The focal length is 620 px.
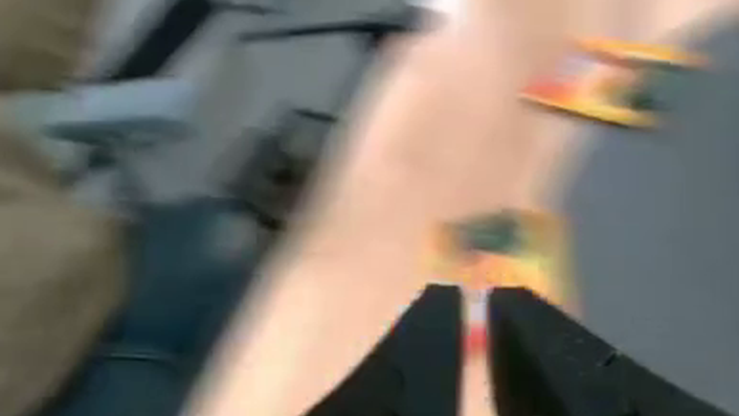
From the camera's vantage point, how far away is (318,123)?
17.67 inches

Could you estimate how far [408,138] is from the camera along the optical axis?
39.8cm

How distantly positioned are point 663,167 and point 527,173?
0.071 m

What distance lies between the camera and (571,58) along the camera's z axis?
0.382 meters

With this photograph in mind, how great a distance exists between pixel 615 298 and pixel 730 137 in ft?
0.354

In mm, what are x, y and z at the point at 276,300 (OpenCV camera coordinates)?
(-52, 52, 355)

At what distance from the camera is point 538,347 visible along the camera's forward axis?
7.6cm

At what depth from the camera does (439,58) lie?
1.452 feet

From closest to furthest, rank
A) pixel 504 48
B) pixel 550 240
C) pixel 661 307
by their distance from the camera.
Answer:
pixel 661 307 → pixel 550 240 → pixel 504 48

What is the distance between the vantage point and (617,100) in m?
0.342

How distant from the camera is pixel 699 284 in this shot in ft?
0.840

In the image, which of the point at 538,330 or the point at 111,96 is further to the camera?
the point at 111,96

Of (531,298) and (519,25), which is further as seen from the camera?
(519,25)

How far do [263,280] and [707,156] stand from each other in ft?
0.824

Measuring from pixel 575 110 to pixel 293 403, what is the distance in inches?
8.74

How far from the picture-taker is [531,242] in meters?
0.306

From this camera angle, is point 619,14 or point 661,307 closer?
point 661,307

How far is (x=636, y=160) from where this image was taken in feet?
1.022

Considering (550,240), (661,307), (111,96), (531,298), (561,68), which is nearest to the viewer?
(531,298)

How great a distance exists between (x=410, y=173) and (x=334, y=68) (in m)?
0.157

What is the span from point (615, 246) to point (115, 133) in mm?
827

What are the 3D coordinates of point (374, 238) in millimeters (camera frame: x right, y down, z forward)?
(3, 17, 355)

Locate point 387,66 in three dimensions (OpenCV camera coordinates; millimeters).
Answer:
(14, -106, 461)
